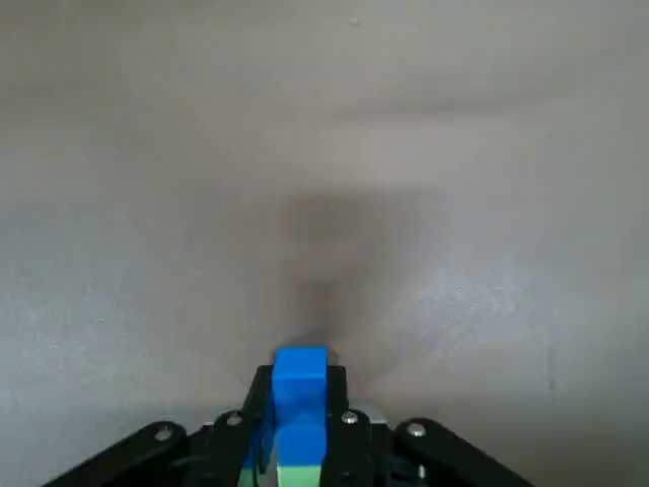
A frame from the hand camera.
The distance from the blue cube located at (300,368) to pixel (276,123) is 86 millimetres.
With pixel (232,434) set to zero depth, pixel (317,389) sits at 32 millimetres.
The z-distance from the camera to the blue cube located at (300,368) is 138 millimetres.
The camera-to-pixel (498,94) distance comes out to 134 millimetres.
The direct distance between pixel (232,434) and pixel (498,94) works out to 136 millimetres.
